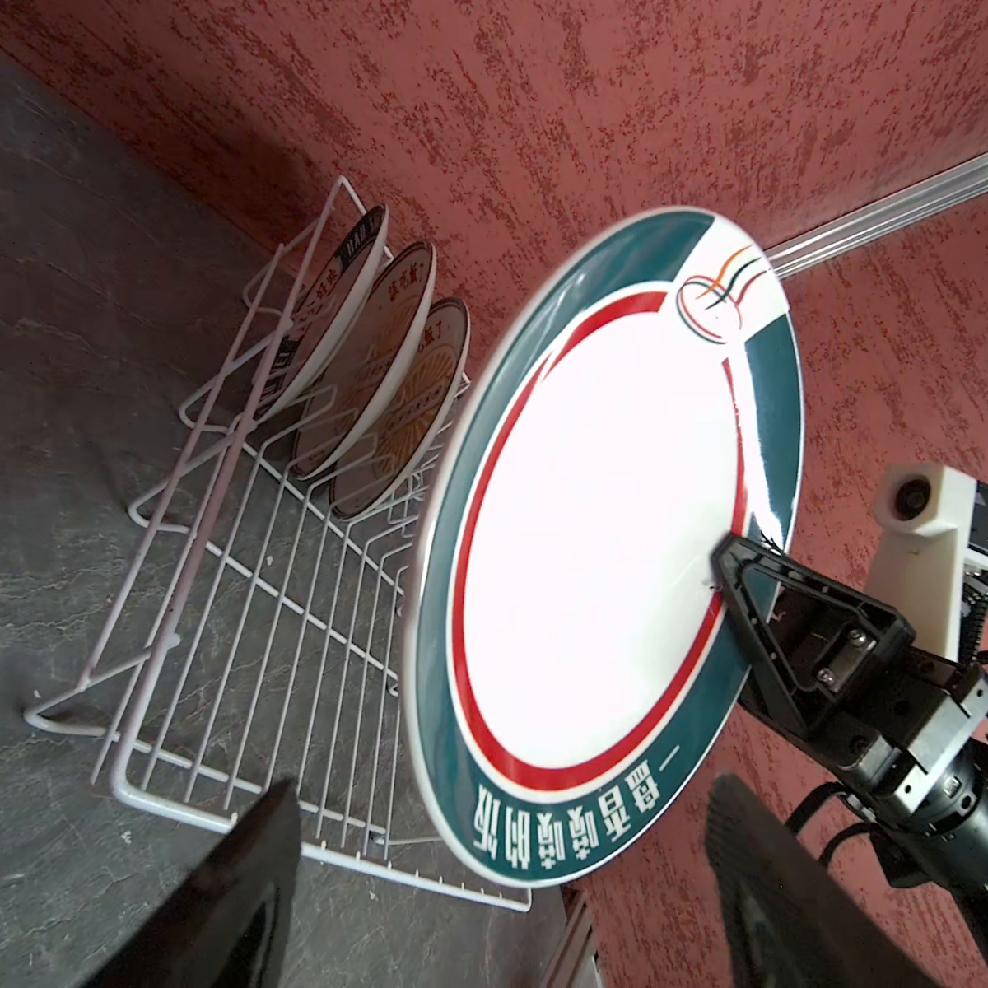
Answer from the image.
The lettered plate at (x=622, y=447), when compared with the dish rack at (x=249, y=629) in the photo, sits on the right.
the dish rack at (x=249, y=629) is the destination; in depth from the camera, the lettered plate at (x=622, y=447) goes farther
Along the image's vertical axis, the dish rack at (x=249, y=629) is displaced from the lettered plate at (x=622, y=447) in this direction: down.
